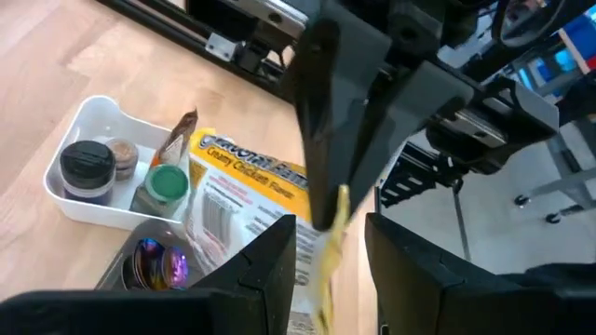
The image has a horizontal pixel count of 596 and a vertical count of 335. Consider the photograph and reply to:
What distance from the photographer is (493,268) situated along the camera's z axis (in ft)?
7.794

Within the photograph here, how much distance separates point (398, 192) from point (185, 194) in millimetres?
676

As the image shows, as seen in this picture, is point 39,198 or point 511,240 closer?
point 39,198

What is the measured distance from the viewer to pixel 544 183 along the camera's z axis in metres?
3.189

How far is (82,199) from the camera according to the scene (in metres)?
0.310

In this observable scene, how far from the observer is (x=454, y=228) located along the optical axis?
92.29 inches

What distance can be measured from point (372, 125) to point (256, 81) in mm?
530

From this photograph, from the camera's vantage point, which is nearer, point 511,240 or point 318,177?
point 318,177

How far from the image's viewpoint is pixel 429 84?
12.5 cm

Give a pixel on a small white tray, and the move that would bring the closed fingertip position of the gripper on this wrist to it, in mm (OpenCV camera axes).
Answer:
(79, 199), offset (-239, 11, 200)

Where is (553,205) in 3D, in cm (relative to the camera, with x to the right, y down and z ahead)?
(283.6, 38.5, 334.4)

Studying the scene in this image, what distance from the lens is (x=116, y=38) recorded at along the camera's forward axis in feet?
1.623

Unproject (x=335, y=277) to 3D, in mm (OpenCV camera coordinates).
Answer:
(61, 185, 520)

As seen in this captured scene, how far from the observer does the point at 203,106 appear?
530mm

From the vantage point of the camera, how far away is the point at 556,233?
10.838ft

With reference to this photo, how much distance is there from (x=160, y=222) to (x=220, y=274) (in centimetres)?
31.1

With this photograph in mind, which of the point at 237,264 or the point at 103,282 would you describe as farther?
the point at 103,282

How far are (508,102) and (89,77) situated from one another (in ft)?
1.702
